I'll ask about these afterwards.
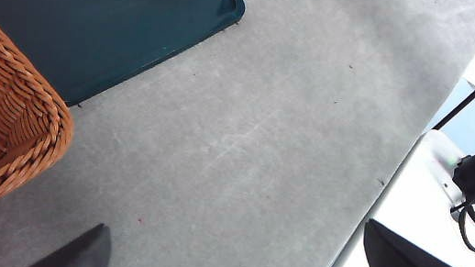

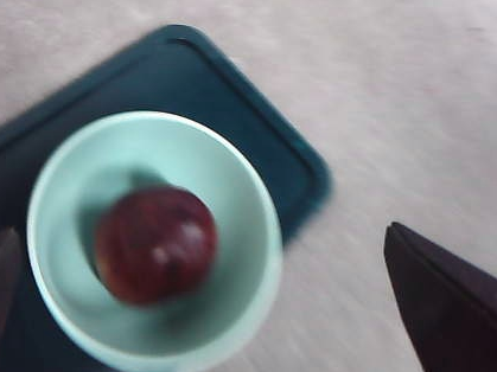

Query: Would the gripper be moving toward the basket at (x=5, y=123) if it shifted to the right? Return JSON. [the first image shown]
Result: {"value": false}
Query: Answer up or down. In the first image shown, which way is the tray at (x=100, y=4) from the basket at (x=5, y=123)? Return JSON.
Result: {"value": "up"}
